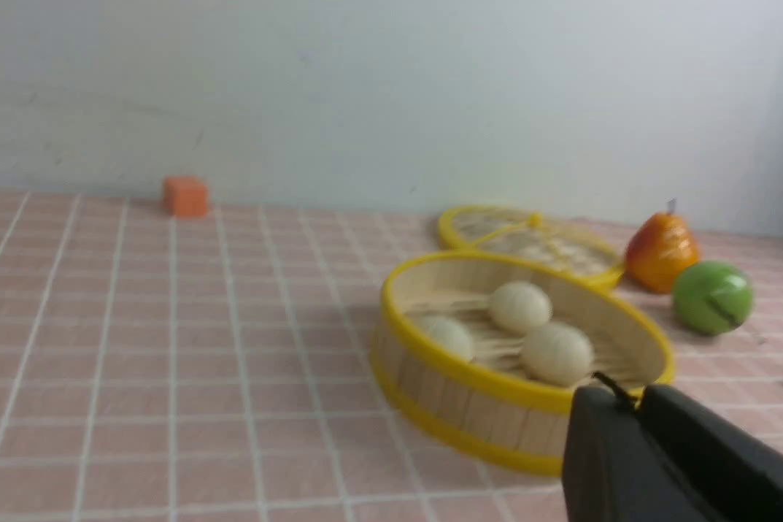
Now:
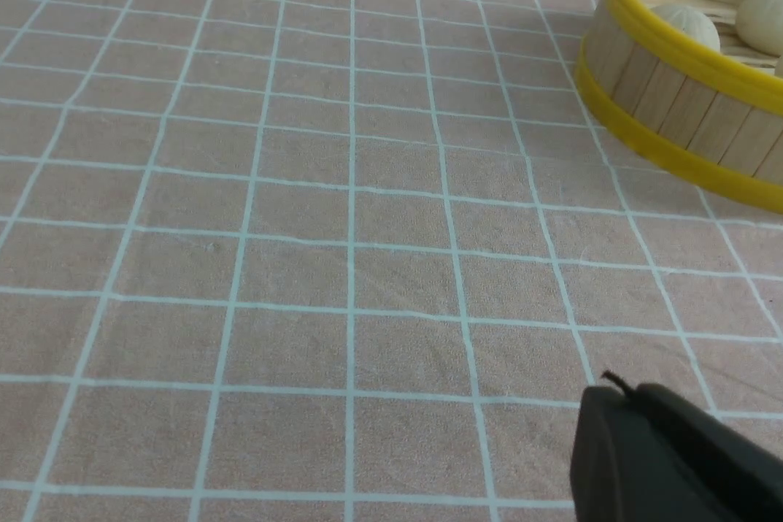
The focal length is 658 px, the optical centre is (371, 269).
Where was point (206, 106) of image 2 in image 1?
[28, 443]
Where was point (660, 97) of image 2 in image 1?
[433, 391]
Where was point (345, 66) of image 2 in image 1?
[166, 379]
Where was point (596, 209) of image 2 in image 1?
[394, 497]
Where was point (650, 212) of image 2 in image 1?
[439, 493]
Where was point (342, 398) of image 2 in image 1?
out of view
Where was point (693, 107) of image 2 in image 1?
[458, 399]
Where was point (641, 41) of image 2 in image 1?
[411, 348]
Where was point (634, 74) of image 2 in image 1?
[411, 372]
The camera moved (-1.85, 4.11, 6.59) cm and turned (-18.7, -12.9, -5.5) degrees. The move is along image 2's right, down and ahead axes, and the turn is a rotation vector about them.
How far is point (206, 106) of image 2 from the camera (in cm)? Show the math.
Match in image 1: (28, 443)
Lens distortion: small
Without the rotation = (28, 443) rotated by (18.7, 12.9, 5.5) degrees = (202, 195)
Disparity in y = 195 - 106 = 89 px
Pixels from centre = 195 - 269 = -74 px
Depth = (focal length · move down - pixels from centre · move ahead) / disparity = (658 · 4.11 - (-74) · 6.59) / 89 = (2704.38 - (-487.66)) / 89 = 3192.04 / 89 = 35.9 cm
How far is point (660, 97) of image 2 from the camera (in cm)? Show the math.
Match in image 1: (433, 391)
Lens distortion: small
Without the rotation = (433, 391) rotated by (18.7, 12.9, 5.5) degrees = (586, 187)
Disparity in y = 187 - 97 = 90 px
Pixels from centre = 187 - 269 = -82 px
Depth = (focal length · move down - pixels from centre · move ahead) / disparity = (658 · 4.11 - (-82) · 6.59) / 90 = (2704.38 - (-540.38)) / 90 = 3244.76 / 90 = 36.1 cm
